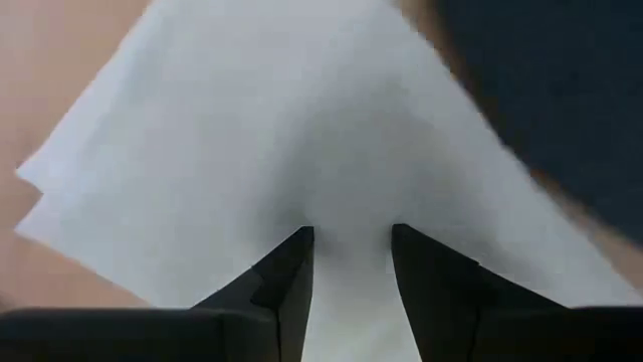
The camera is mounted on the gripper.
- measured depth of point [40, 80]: 10.1 cm
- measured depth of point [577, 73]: 8.8 cm
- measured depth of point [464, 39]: 8.7 cm
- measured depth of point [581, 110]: 9.1 cm
